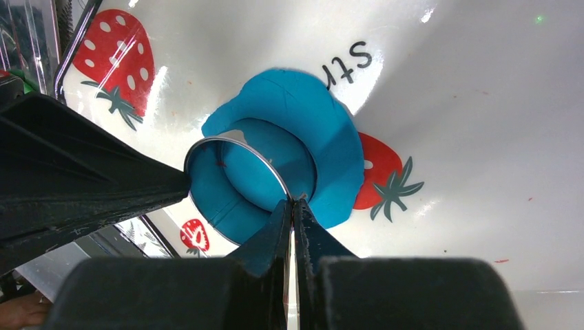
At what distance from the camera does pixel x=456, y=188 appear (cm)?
Roughly 13.8 centimeters from the viewpoint.

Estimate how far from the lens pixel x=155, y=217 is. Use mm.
Looks like 276 millimeters.

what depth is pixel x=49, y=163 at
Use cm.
12.5 centimeters or so.

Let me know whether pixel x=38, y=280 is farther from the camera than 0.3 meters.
yes

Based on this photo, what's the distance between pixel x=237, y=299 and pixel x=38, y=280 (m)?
Roughly 0.840 meters in a straight line.

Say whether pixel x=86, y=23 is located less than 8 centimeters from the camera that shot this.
no

